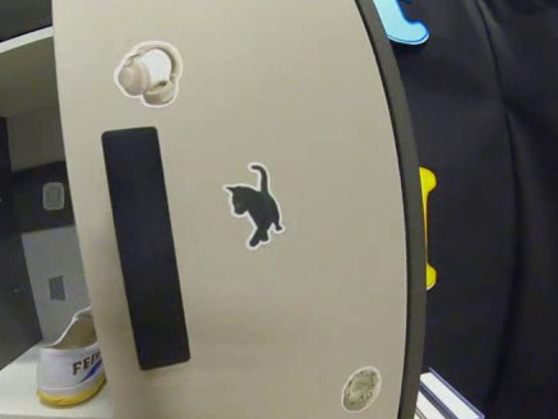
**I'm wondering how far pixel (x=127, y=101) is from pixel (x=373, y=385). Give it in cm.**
32.7

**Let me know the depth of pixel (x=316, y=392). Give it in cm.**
30.5

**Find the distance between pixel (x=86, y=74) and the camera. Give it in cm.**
23.9

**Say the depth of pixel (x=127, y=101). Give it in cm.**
25.0

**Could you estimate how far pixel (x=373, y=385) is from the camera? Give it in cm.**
32.8

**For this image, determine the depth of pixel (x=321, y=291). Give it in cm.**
30.6

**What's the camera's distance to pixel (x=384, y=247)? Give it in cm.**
32.7

